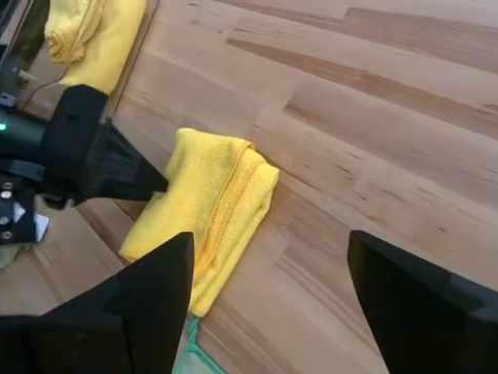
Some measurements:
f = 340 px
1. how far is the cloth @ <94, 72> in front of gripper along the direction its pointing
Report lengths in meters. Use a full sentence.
Along the gripper's pointing direction, the cloth @ <94, 72> lies ahead of the fingertips by 0.359 meters.
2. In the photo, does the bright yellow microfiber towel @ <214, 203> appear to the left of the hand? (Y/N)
Y
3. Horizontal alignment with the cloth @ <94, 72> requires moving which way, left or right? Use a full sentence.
To line up with the cloth @ <94, 72>, the gripper must shift left.
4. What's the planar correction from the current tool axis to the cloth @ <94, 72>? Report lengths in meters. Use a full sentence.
In the end effector's frame, pointing the fingers straight at the cloth @ <94, 72> calls for a shift of 0.201 meters left and 0.043 meters up.
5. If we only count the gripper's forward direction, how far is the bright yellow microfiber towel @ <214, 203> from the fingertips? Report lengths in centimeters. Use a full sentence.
Ignoring sideways offset, the bright yellow microfiber towel @ <214, 203> is ahead of the fingertips along the gripper's pointing direction by 18.4 centimeters.
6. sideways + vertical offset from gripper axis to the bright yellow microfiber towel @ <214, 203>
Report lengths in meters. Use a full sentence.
To line the gripper up with the bright yellow microfiber towel @ <214, 203> in its own frame, it should move 0.036 meters left and 0.064 meters down.
